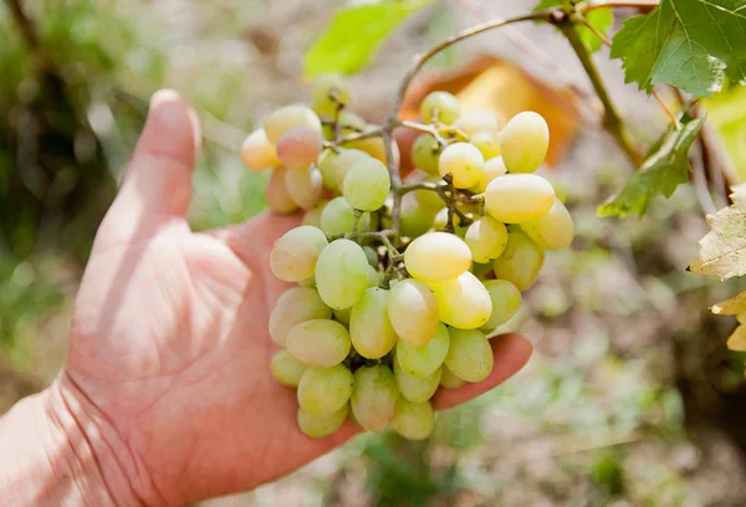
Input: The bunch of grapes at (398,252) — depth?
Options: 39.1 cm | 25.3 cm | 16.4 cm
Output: 39.1 cm
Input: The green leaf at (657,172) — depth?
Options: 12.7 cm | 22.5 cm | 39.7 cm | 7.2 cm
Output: 39.7 cm
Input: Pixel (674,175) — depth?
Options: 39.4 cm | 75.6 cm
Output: 39.4 cm
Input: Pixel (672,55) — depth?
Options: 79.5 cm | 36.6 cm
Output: 36.6 cm
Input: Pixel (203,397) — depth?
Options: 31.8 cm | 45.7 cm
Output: 45.7 cm
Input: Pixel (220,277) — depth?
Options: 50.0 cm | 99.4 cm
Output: 50.0 cm
